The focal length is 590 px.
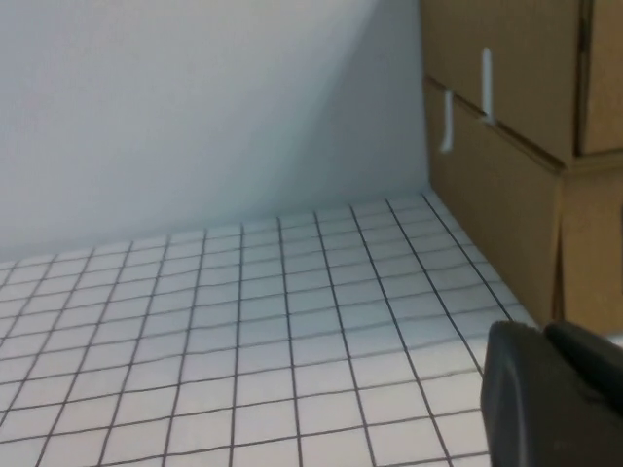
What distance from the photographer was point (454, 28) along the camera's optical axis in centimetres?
56.1

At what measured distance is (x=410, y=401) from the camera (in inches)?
17.53

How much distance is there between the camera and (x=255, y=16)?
67.6cm

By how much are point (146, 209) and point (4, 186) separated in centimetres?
17.2

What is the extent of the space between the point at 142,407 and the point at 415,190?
0.451 m

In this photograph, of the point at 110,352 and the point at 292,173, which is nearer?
the point at 110,352

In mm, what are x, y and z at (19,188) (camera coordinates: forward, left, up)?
(745, 366, 64)

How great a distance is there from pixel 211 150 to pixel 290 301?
0.828 feet

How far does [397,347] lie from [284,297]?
0.146m

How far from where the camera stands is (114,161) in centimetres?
74.0

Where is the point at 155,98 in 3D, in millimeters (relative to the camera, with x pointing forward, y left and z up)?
(709, 189, 168)

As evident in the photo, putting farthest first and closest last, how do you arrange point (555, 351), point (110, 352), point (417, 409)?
point (110, 352) → point (417, 409) → point (555, 351)

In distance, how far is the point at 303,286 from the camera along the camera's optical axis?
0.617 m

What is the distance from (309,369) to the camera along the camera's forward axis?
496 millimetres

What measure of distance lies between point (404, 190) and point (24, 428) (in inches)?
20.12

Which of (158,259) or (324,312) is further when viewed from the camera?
(158,259)

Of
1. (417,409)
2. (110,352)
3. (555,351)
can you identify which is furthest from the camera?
(110,352)

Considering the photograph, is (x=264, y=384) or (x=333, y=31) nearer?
(x=264, y=384)

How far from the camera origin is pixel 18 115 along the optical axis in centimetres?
70.6

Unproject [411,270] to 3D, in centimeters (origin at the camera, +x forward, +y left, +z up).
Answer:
(61.1, -10.1, -3.2)

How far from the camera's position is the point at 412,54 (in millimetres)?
701

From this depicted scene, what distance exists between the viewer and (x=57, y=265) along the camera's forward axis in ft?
2.490

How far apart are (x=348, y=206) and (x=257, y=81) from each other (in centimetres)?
19.9
